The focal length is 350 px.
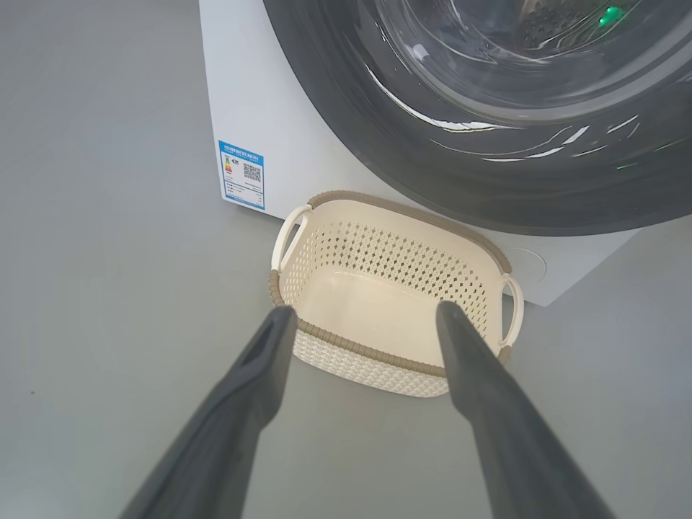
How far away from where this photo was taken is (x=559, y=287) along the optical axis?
0.52m

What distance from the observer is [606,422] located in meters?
0.48

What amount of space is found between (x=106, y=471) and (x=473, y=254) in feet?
1.58

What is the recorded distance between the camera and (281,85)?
0.40 meters

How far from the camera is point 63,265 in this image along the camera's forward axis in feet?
1.59

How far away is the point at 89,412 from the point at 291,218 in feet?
0.98

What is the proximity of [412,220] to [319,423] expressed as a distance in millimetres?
283

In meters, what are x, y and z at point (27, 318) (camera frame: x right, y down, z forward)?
(-0.379, 0.070, 0.436)

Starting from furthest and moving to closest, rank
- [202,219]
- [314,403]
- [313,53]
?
1. [202,219]
2. [314,403]
3. [313,53]

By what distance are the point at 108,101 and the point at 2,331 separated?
468mm

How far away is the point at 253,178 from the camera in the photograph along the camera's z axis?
523 millimetres

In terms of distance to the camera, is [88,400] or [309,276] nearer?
[88,400]

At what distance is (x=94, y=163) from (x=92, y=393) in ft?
1.26

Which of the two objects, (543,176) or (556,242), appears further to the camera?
(556,242)

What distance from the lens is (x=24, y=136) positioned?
1.958 feet

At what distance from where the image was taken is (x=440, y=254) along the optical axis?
1.658 ft

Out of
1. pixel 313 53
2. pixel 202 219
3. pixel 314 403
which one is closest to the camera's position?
pixel 313 53

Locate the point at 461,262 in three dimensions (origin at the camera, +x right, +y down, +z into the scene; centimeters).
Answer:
(16.7, 0.6, 49.8)

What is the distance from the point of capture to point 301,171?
19.17 inches

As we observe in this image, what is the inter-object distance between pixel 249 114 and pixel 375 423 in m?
0.41

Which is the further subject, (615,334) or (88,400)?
(615,334)

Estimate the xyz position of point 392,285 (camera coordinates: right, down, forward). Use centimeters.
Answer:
(7.4, 4.3, 56.1)

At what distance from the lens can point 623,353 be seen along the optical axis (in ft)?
1.86
